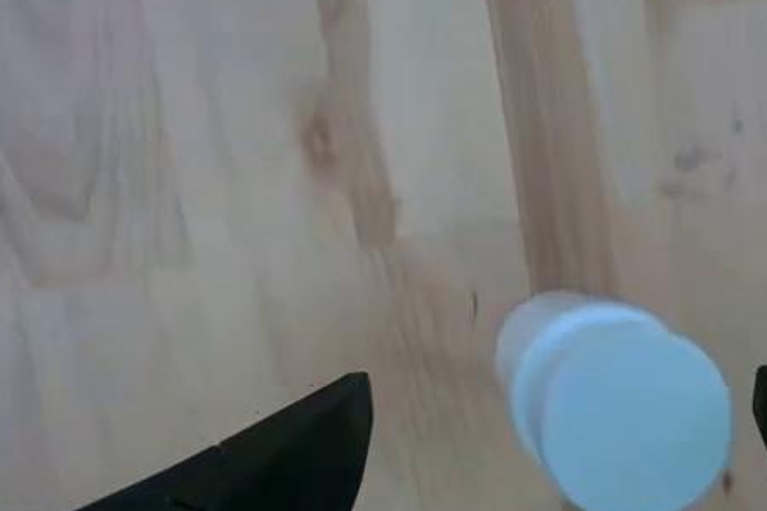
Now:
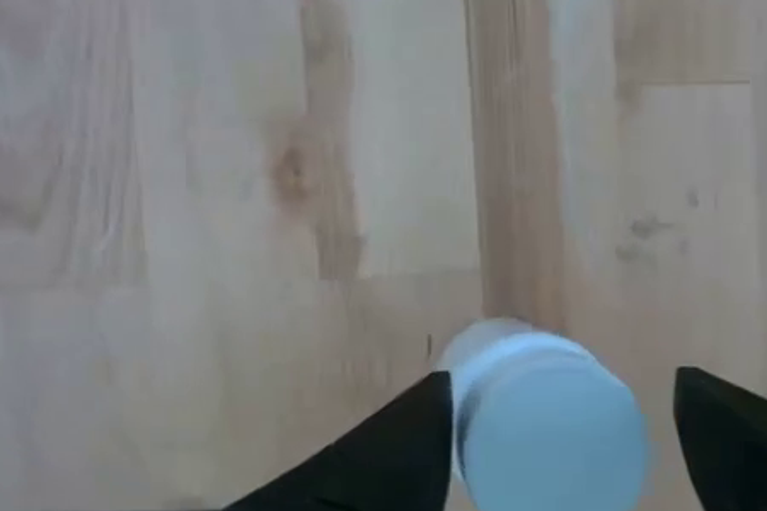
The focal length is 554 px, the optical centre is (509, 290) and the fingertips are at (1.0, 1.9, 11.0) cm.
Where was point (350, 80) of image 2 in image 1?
[368, 38]
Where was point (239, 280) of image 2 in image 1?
[279, 252]
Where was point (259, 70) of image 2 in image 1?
[277, 39]
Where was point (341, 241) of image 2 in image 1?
[375, 202]
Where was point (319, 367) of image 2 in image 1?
[367, 331]
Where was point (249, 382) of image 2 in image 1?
[300, 352]
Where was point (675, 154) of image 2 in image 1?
[716, 77]
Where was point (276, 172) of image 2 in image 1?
[305, 141]
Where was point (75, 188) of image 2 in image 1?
[114, 177]
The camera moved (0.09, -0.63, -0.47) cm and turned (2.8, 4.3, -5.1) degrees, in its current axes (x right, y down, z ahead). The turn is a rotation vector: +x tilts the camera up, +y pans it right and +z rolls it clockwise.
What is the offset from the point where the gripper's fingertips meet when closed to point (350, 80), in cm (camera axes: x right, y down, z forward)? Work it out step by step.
Match in image 1: (368, 38)
Lens distortion: small
Corrected for the turn = (368, 38) rotated by (-2.8, -4.3, 5.1) degrees = (348, 52)
Shift in y = 52 - 80 = -28 px
Pixels from centre = 52 - 290 = -238 px
Depth = (focal length * move down - pixels from centre * move ahead) / shift = (554 * (-0.63) - (-238) * (-0.47)) / (-28) = (-349.02 - 111.86) / (-28) = -460.88 / (-28) = 16.5 cm
Right of the camera = (x - centre x) * depth / focal length = (350 - 509) * 16.5 / 554 = -4.7 cm
Down from the camera = (y - centre y) * depth / focal length = (80 - 290) * 16.5 / 554 = -6.3 cm
Offset = (right, down, depth) - fingertips = (-4.7, -6.3, 16.5) - (1.0, 1.9, 11.0) = (-5.7, -8.2, 5.5) cm
Would closing now pinch that exact spot? no
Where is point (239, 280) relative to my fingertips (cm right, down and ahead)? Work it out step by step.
Match in image 1: (279, 252)
Lens distortion: small
Corrected for the turn = (279, 252) rotated by (-2.8, -4.3, 5.1) degrees = (233, 255)
Shift in y = 255 - 280 = -25 px
Pixels from centre = 255 - 290 = -35 px
Depth = (focal length * move down - pixels from centre * move ahead) / shift = (554 * (-0.63) - (-35) * (-0.47)) / (-25) = (-349.02 - 16.45) / (-25) = -365.47 / (-25) = 14.6 cm
Right of the camera = (x - centre x) * depth / focal length = (239 - 509) * 14.6 / 554 = -7.1 cm
Down from the camera = (y - centre y) * depth / focal length = (280 - 290) * 14.6 / 554 = -0.3 cm
Offset = (right, down, depth) - fingertips = (-7.1, -0.3, 14.6) - (1.0, 1.9, 11.0) = (-8.1, -2.2, 3.6) cm
Would closing now pinch that exact spot? no
